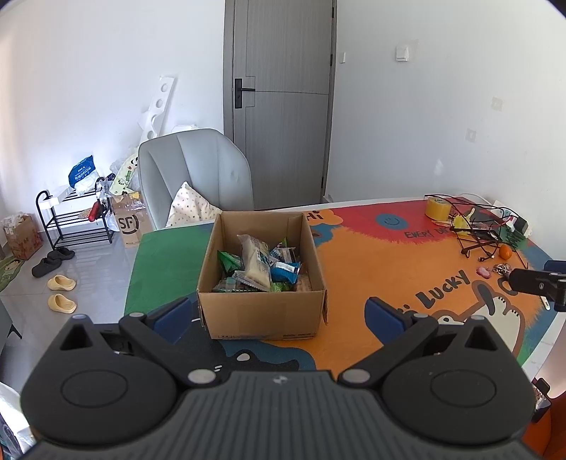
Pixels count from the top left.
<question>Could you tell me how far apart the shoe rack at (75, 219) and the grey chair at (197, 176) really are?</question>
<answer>around 1586 mm</answer>
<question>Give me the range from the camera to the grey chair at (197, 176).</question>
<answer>around 1006 mm</answer>
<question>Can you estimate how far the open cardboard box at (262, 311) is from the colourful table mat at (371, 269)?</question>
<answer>around 281 mm</answer>
